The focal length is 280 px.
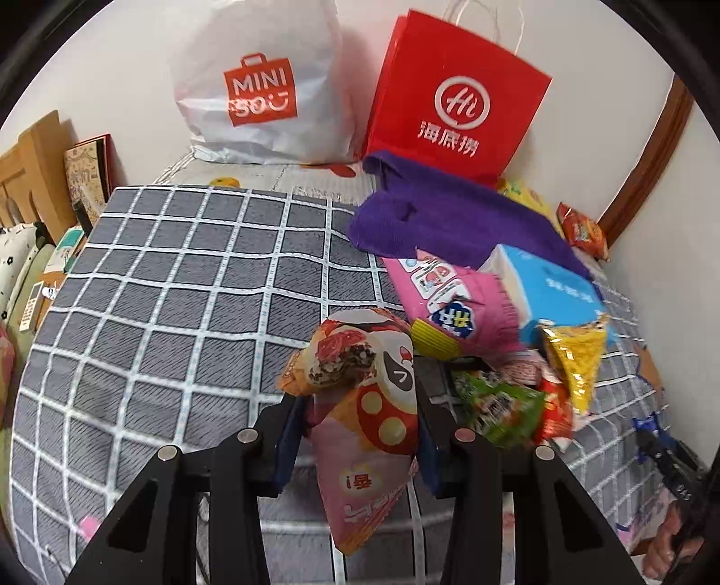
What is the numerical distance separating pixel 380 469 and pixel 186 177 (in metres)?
0.377

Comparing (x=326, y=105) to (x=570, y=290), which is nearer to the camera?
(x=570, y=290)

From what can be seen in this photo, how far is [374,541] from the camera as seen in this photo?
0.349ft

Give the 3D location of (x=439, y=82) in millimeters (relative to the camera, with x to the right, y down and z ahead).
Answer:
(116, -314, 265)

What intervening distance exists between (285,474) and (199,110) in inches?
16.06

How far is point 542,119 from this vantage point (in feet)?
1.150

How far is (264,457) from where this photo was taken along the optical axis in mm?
70

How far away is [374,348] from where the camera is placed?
8.9 centimetres

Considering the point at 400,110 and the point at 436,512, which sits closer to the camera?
the point at 436,512

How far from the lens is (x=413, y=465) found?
0.288ft

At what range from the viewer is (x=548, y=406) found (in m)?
0.143

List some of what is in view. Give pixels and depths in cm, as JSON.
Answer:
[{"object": "filled pastry", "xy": [360, 405], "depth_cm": 8.1}, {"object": "green foil packet", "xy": [500, 405], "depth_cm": 13.6}, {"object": "pink wet-wipe pack", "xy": [446, 297], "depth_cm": 16.3}, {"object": "light blue tissue pack", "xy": [549, 288], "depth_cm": 19.4}, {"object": "purple cloth bag", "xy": [450, 221], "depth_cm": 33.2}, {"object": "yellow crinkled packet", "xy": [576, 360], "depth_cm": 14.4}]

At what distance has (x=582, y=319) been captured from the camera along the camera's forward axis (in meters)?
0.187

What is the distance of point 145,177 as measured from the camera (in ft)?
1.454

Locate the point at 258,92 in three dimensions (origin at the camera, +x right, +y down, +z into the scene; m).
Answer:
(-0.118, -0.272, 0.246)

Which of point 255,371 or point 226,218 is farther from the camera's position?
point 226,218

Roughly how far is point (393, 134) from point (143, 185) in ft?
1.103

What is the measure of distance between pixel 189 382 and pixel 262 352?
51 mm
